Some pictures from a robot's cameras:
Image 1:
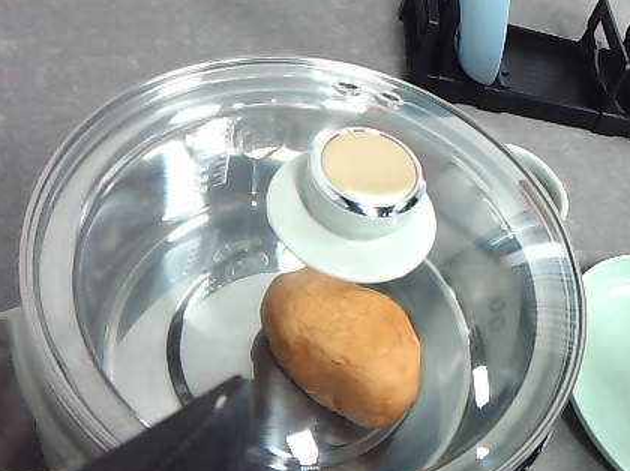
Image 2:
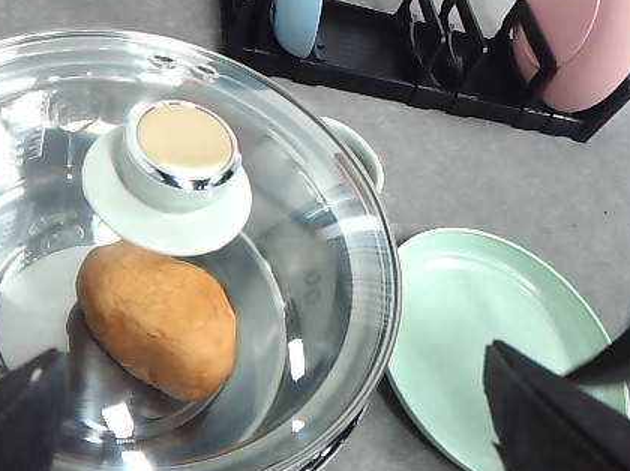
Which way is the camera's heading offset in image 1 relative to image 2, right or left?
Left
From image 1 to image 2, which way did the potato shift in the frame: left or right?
Left
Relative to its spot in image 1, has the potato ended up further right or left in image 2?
Left
